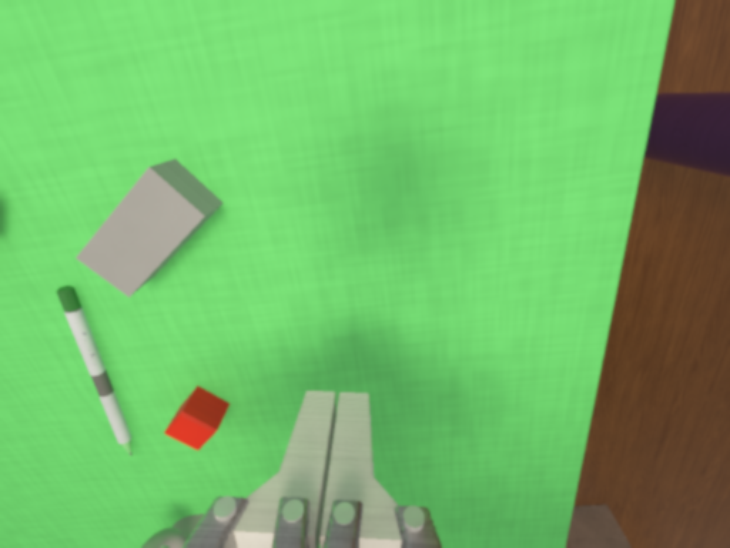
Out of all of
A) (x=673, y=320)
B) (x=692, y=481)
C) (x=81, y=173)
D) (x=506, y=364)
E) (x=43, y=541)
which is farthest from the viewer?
(x=692, y=481)

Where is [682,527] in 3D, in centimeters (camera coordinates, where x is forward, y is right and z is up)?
(137.7, 122.5, -97.7)

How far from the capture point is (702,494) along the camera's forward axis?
4.222ft

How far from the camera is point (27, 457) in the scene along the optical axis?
0.825ft

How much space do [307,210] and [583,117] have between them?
12.6 centimetres

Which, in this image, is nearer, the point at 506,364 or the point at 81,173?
the point at 81,173

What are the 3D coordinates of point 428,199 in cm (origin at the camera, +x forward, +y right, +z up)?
(16.6, 2.9, 3.5)

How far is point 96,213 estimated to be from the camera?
0.17 m

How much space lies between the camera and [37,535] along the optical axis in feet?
0.97

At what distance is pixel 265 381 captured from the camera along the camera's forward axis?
0.22 metres

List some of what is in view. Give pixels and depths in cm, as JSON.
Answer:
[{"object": "pen", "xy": [94, 364], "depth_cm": 20.4}, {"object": "cube", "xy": [197, 418], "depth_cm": 20.2}, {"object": "block", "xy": [148, 226], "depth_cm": 15.1}]

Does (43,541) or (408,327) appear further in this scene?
(43,541)

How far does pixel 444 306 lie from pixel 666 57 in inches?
34.05

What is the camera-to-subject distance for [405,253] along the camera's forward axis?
7.01 inches

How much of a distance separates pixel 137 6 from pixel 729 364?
1.49m

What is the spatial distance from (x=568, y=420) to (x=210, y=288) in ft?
0.76

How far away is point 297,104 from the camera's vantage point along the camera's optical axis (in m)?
0.15

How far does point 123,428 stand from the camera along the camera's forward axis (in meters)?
0.23
